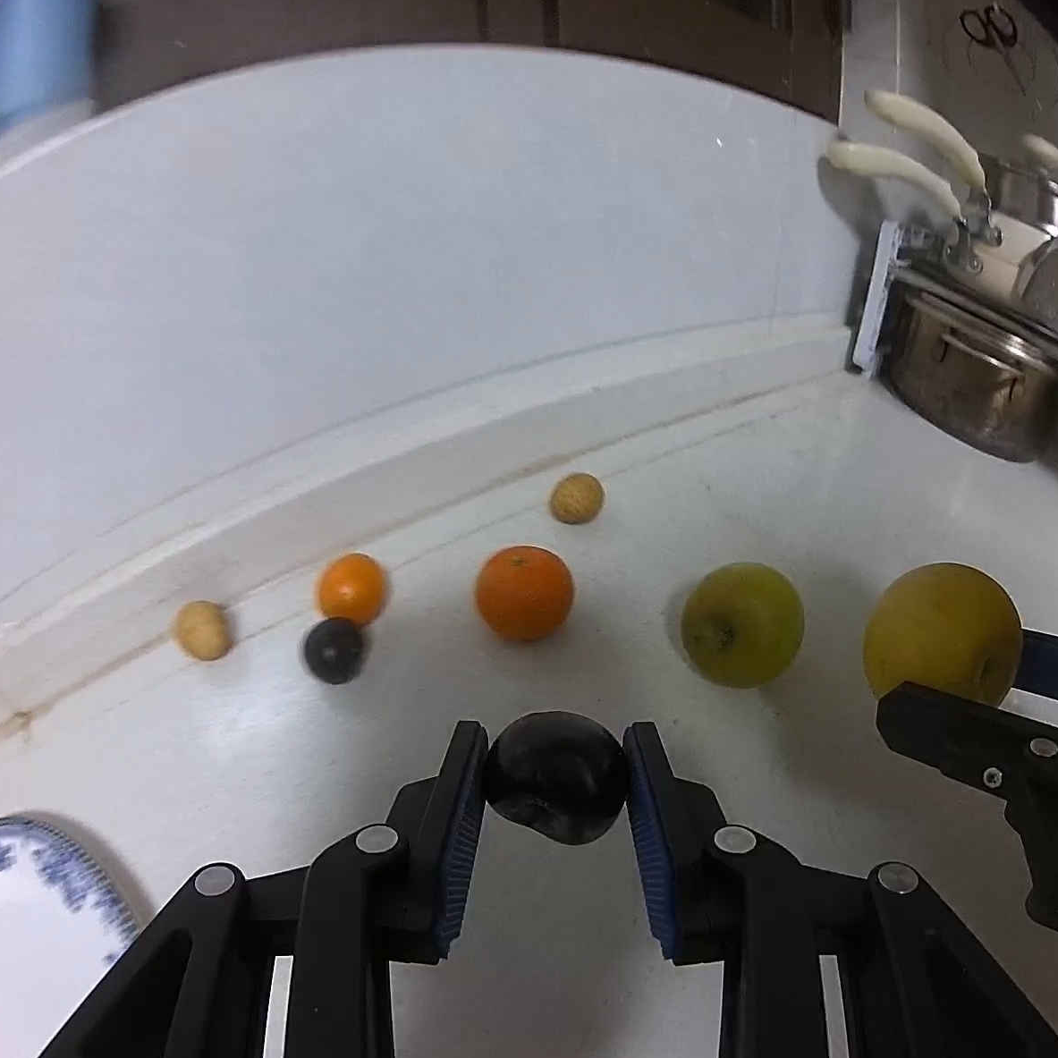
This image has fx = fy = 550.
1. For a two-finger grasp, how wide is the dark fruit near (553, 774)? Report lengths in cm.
3.0 cm
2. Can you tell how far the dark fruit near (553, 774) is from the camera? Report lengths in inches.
4.2 in
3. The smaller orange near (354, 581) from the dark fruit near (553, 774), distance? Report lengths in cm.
15.2 cm
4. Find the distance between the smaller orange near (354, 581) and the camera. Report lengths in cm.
22.5 cm
